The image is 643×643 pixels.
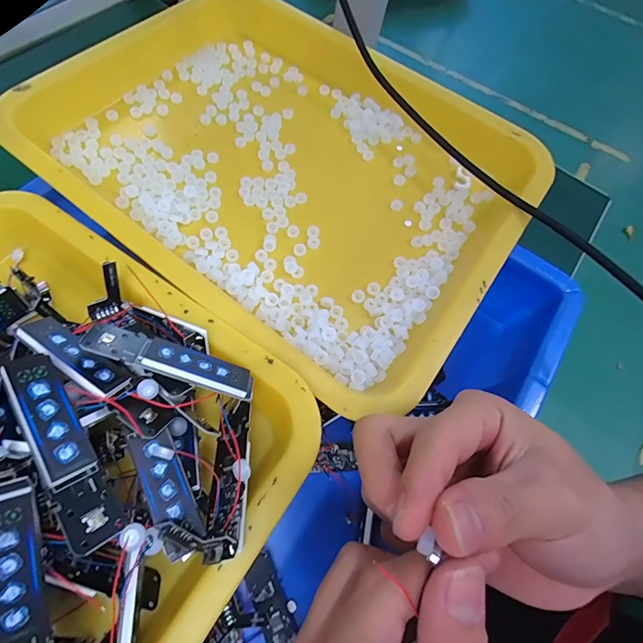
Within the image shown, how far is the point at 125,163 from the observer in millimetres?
259

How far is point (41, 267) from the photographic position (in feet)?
0.782

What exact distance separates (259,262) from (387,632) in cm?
19.8

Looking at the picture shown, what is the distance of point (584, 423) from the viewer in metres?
1.295

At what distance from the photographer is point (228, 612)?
8.80 inches

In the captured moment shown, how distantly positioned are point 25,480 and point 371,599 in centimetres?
12.1

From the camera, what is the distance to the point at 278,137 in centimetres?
29.1

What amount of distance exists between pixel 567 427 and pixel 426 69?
5.472ft

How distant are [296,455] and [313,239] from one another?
5.78 inches

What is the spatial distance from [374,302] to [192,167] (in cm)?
16.5

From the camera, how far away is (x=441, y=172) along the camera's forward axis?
308 millimetres

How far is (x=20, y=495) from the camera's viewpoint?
120 mm

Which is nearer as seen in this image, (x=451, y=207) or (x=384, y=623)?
(x=384, y=623)

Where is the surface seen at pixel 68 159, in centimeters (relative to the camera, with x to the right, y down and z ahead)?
(-18.2, -11.7, 25.2)

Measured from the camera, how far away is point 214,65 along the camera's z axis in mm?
315

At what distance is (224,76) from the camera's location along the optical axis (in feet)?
1.021

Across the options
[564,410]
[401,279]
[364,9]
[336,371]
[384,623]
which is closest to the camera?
[384,623]

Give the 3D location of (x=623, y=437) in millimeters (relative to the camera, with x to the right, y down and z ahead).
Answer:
(941, 360, 1269)

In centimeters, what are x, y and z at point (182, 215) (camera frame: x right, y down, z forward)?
(-9.5, -7.2, 24.6)

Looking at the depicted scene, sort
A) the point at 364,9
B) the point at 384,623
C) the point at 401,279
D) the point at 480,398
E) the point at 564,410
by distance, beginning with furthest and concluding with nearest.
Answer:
the point at 564,410 → the point at 364,9 → the point at 401,279 → the point at 480,398 → the point at 384,623

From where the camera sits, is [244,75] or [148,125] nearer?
[148,125]

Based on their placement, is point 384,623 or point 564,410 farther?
point 564,410

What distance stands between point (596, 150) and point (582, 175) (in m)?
0.251
